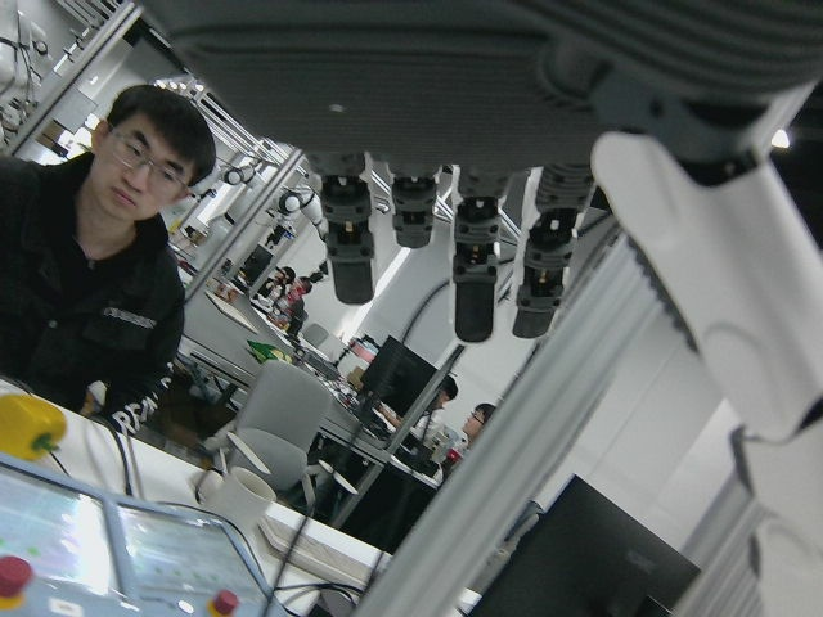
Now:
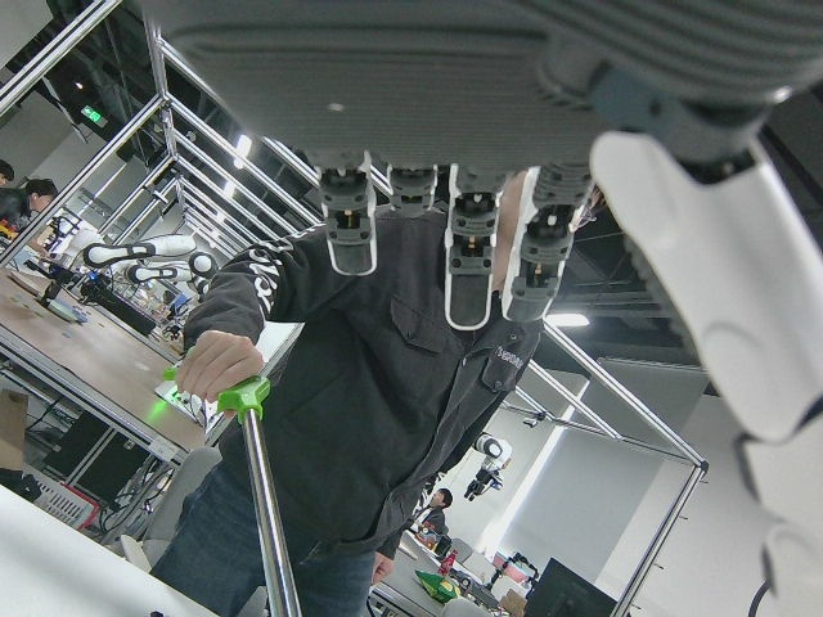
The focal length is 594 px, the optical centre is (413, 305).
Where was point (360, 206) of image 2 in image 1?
moved
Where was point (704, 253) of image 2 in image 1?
on the gripper
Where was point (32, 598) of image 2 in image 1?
out of view
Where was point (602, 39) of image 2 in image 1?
on the gripper
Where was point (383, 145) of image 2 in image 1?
on the gripper
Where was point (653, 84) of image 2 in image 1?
on the gripper
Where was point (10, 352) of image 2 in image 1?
out of view
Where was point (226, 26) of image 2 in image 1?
on the gripper
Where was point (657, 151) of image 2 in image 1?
on the gripper
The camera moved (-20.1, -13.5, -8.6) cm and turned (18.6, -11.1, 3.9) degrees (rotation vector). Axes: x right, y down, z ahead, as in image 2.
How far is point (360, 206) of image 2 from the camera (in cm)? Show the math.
Same point in image 1: it moved, so can't triangulate
Depth ≈ 20.0 cm
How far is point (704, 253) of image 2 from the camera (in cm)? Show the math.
Same point in image 1: it moves with the camera, so can't triangulate
Depth ≈ 7.5 cm
